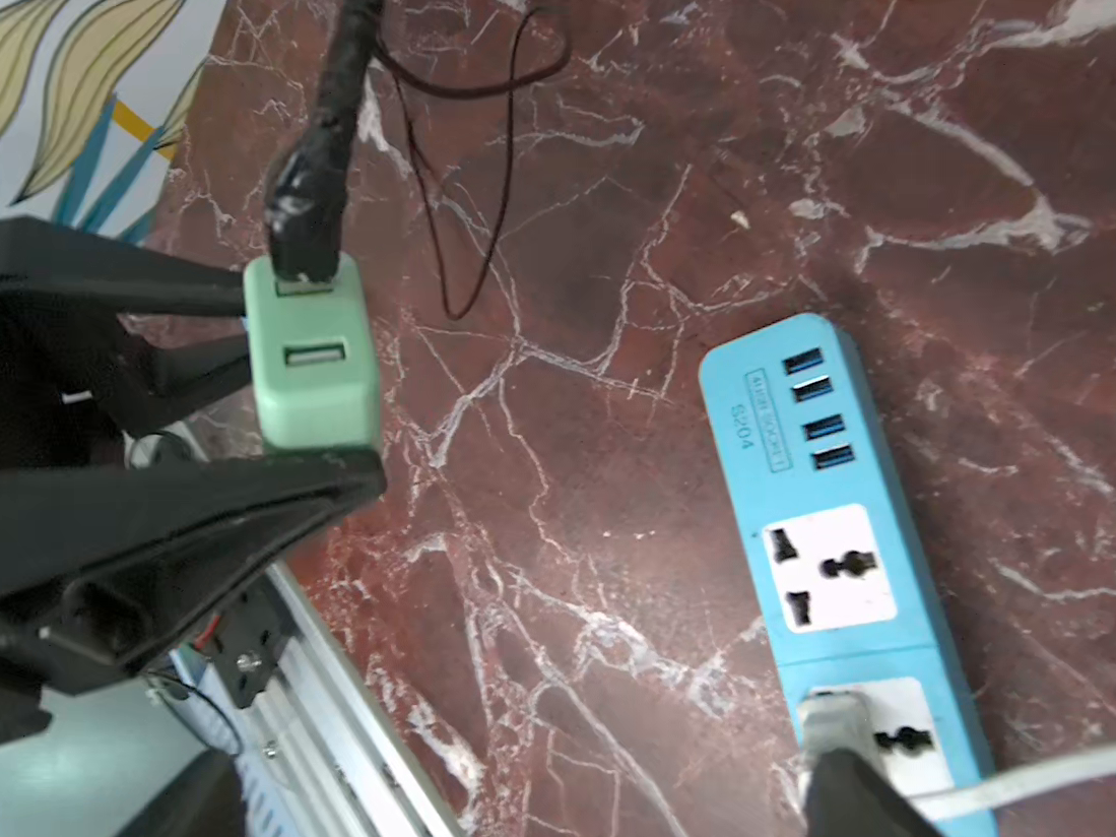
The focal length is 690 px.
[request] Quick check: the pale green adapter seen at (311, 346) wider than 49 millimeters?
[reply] No.
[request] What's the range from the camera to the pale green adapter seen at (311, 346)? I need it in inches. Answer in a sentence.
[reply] The distance between the lens and the pale green adapter seen at (311, 346) is 5.7 inches.
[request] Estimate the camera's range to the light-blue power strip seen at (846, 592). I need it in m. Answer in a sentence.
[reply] The distance between the lens and the light-blue power strip seen at (846, 592) is 0.219 meters.
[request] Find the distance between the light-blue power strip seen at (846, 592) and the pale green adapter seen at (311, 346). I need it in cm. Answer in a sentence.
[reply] The vector from the light-blue power strip seen at (846, 592) to the pale green adapter seen at (311, 346) has a length of 17.9 centimeters.
